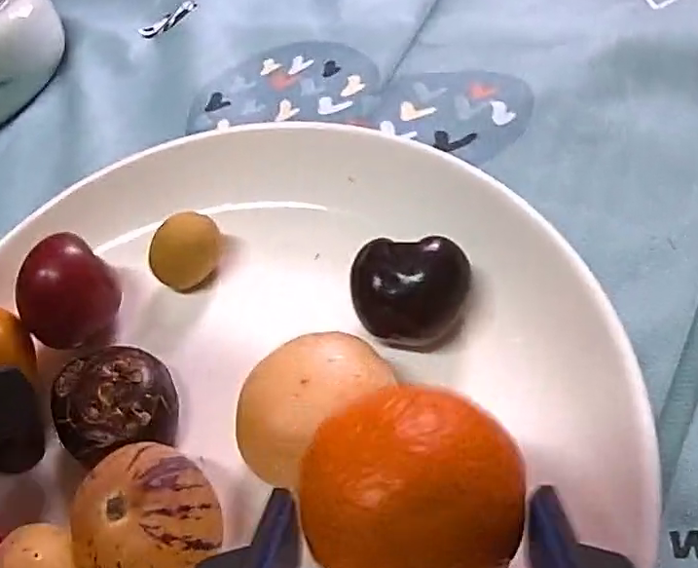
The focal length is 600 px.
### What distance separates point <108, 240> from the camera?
22.5 centimeters

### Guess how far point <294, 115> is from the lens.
28.2 centimeters

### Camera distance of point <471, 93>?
26.4 centimeters

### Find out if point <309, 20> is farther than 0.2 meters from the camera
yes

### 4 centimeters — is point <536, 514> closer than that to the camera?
no

